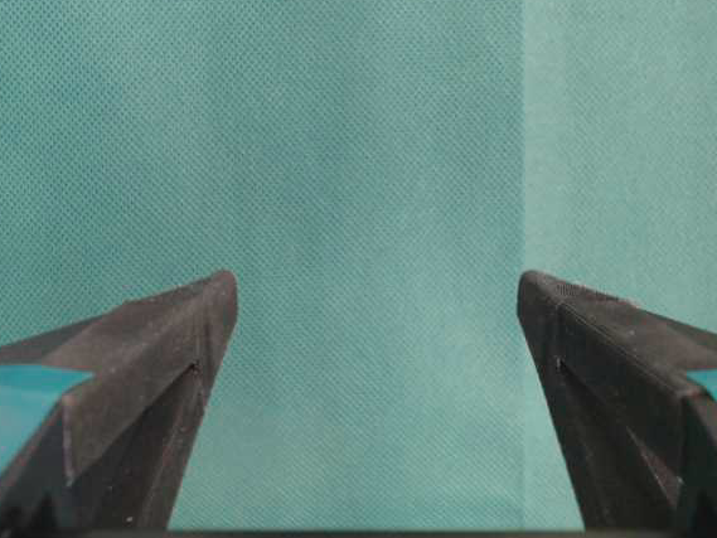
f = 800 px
Can you tell how far the surface at (240, 245) is from the camera (cm)? Tell me briefly.
=> Roughly 21.8 cm.
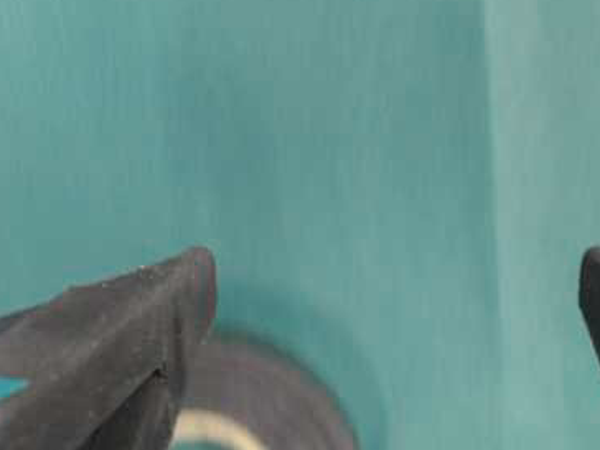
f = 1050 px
Can you tell how far the surface at (84, 68) is from the camera (cm)? Tell me briefly.
=> Roughly 22.6 cm.
